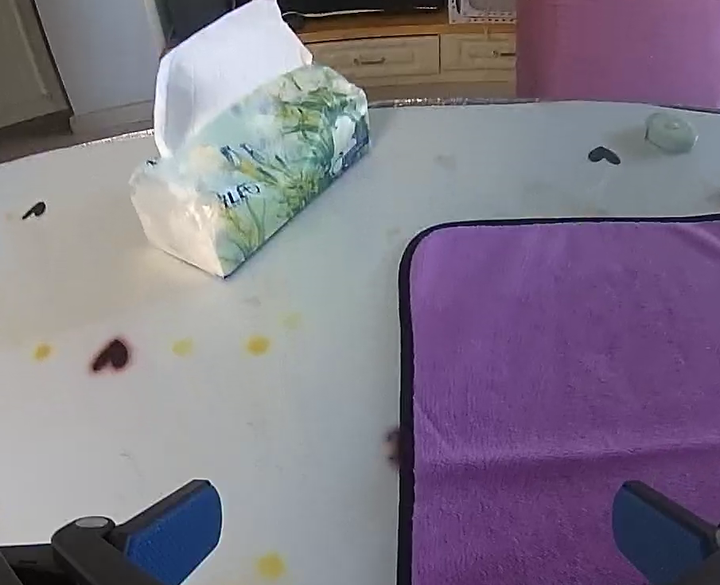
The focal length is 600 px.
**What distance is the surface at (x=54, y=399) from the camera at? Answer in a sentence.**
The depth of the surface at (x=54, y=399) is 33.7 cm.

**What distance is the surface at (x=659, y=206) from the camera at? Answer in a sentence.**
The depth of the surface at (x=659, y=206) is 40.6 cm.

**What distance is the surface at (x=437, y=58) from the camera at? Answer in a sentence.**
The depth of the surface at (x=437, y=58) is 190.8 cm.

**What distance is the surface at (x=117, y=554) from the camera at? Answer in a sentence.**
The depth of the surface at (x=117, y=554) is 8.5 cm.

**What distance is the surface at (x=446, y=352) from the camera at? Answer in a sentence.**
The depth of the surface at (x=446, y=352) is 32.9 cm.

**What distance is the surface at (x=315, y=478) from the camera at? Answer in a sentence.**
The depth of the surface at (x=315, y=478) is 28.8 cm.

